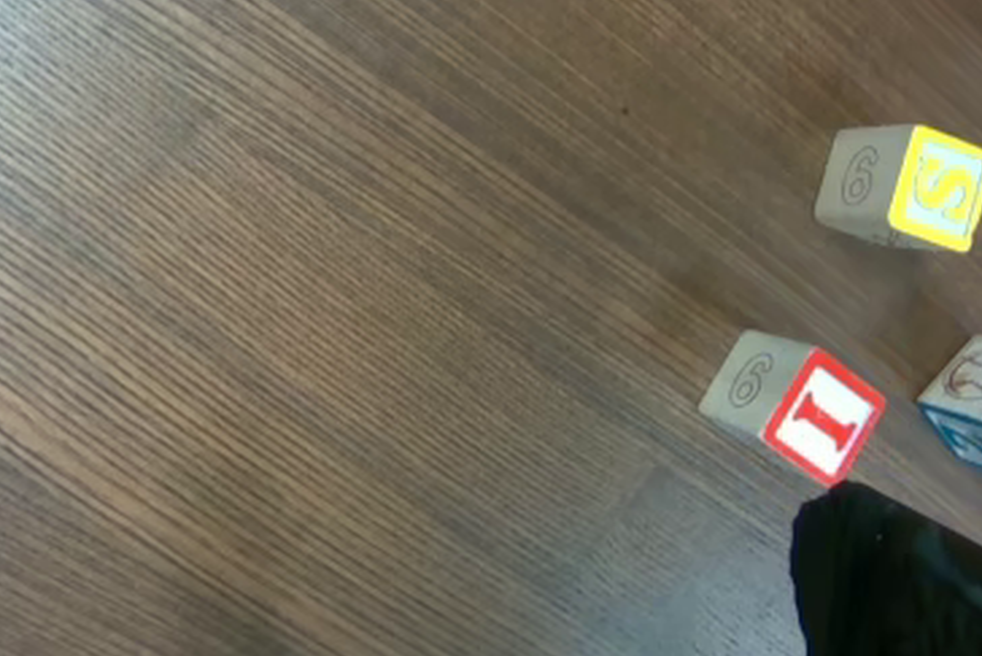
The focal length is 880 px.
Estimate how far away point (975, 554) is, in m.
0.074
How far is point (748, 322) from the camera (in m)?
0.265
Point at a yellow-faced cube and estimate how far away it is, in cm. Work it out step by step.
Pixel: (907, 187)
Endpoints: (888, 243), (923, 127)
Apparent size = sqrt((923 - 888)**2 + (243 - 127)**2) = 121 px
Real size ~ 3.3 cm
Distance from the camera = focal length * real size / apparent size = 880 * 3.3 / 121 = 24.0 cm
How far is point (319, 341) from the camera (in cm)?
23.7
